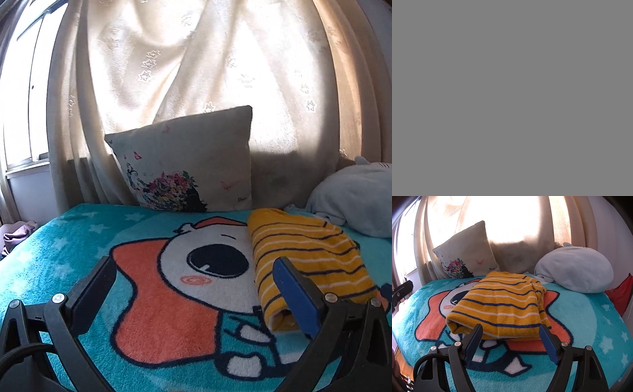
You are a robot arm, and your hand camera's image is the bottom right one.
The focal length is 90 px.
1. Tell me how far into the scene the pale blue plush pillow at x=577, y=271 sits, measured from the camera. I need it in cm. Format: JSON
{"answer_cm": 24.9}
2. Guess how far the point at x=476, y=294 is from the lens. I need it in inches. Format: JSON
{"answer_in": 7.8}
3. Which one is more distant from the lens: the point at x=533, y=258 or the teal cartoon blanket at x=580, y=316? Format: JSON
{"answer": "point at x=533, y=258"}
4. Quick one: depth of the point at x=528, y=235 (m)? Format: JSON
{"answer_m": 0.364}
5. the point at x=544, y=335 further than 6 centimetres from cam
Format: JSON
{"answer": true}
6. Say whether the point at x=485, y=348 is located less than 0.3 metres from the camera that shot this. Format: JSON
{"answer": true}
